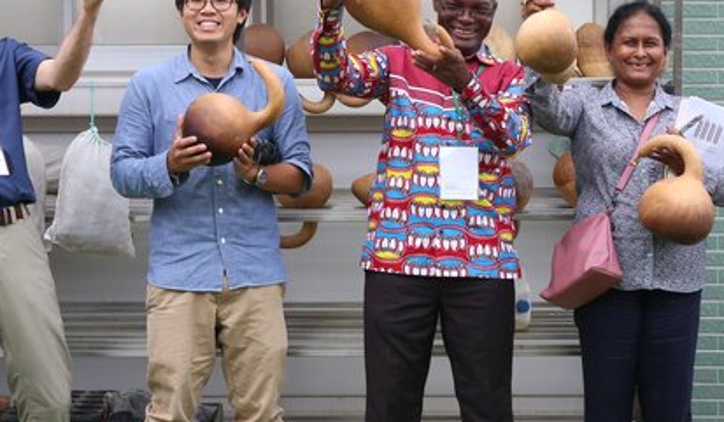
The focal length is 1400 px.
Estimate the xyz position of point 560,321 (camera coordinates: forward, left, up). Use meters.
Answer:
(5.04, -0.71, -0.40)

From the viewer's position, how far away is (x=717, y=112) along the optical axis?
3.79 meters

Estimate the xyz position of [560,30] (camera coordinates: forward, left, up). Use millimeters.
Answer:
(3564, -508, 463)

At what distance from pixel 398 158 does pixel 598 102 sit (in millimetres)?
610

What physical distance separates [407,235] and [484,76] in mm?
469

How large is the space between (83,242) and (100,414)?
715mm

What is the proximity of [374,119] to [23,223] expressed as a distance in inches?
72.2

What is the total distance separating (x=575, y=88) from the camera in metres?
3.90

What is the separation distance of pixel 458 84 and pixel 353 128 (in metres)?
1.83

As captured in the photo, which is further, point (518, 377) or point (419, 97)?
point (518, 377)

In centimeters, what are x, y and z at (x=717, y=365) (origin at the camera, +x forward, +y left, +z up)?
(511, -130, -56)

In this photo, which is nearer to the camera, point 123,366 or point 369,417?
point 369,417

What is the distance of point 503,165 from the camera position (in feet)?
12.3

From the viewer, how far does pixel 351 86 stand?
3693 mm

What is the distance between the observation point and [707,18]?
16.5ft

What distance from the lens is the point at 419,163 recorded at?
3652 millimetres

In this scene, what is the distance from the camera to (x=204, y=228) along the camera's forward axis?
3.77 meters

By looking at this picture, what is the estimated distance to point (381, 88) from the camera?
3.74 meters

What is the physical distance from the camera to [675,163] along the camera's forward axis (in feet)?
12.1

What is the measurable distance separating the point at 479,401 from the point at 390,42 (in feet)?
4.55
